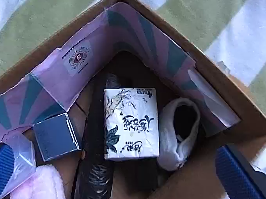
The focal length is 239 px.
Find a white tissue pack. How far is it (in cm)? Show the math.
Location: (131, 123)
Edge pixels: (131, 88), (132, 159)
Apparent size = √((132 − 131)² + (159 − 88)²) = 71 px
Real size ≈ 6.2 cm
Depth = focal length × real size ÷ apparent size = 239 × 6.2 ÷ 71 = 20.9 cm
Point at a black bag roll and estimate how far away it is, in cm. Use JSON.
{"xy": [95, 163], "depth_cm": 21.4}
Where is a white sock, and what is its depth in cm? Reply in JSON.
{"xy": [179, 131], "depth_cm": 20.5}
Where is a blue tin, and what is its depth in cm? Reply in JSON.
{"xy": [56, 131], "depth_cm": 21.7}
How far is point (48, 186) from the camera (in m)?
0.20
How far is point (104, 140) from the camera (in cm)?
22.0
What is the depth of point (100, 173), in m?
0.21
